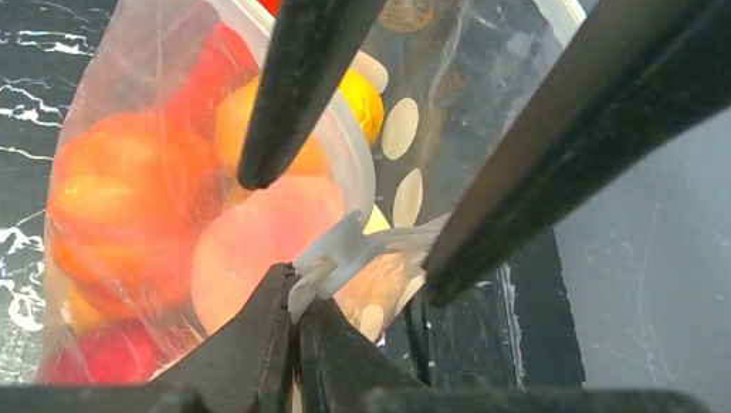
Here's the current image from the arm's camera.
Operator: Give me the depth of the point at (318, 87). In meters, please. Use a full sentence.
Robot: The distance from the camera to the point at (318, 87) is 0.083 meters.
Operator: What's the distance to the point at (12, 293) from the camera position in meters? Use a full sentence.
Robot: From where the picture was taken, the point at (12, 293) is about 0.307 meters away.
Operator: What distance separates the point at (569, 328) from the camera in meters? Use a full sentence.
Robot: Measured from the camera, the point at (569, 328) is 0.453 meters away.
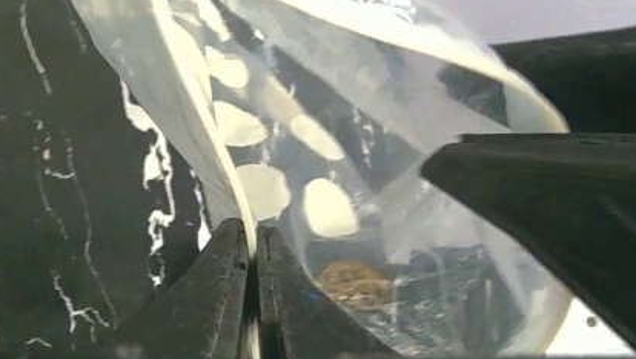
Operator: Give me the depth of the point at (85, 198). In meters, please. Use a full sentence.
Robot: The distance from the camera to the point at (85, 198) is 0.306 meters.
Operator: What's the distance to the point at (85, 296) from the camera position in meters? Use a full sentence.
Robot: From where the picture was taken, the point at (85, 296) is about 0.306 meters away.
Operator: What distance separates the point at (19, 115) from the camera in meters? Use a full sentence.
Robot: Measured from the camera, the point at (19, 115) is 0.273 meters away.
